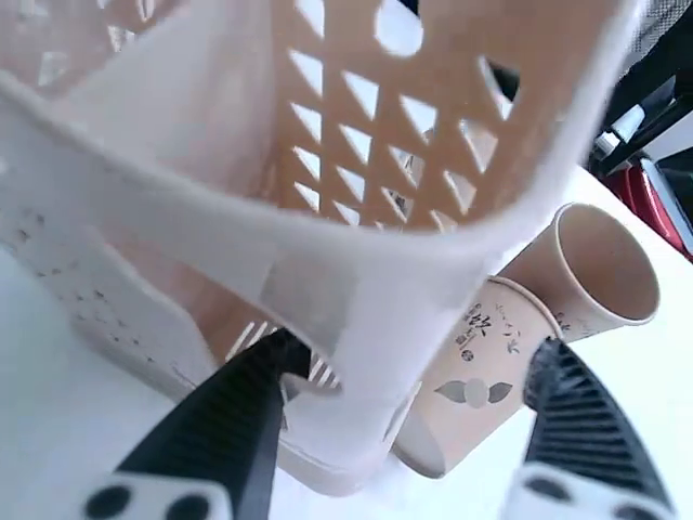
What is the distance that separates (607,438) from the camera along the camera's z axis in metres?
0.086

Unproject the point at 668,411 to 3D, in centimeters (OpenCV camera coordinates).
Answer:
(25.6, 12.3, 38.3)

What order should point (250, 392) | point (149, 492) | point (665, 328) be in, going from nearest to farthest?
point (149, 492) < point (250, 392) < point (665, 328)

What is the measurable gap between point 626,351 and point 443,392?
24.7cm

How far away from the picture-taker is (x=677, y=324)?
44.2cm

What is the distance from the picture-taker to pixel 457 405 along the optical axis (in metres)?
0.228

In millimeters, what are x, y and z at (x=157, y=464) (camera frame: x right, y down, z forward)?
(-30, 34, 80)

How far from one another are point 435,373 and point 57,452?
6.62 inches

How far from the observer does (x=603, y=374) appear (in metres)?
0.372

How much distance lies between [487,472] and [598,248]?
143mm

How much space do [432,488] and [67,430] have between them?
0.184 meters

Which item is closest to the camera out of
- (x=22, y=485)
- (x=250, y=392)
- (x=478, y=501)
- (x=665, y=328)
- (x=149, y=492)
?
(x=149, y=492)

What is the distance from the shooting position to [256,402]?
0.100 meters

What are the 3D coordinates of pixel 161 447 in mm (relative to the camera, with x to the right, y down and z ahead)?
(-30, 33, 84)

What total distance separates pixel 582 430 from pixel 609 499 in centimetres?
1.5

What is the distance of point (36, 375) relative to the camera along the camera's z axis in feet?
0.707

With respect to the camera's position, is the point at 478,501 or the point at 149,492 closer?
the point at 149,492

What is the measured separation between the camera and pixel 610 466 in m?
0.080

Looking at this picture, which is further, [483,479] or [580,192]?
[580,192]

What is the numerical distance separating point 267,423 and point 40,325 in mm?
176

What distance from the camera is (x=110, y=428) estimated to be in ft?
0.720

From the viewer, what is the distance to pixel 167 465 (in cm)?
8.1

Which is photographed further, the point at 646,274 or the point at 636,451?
the point at 646,274
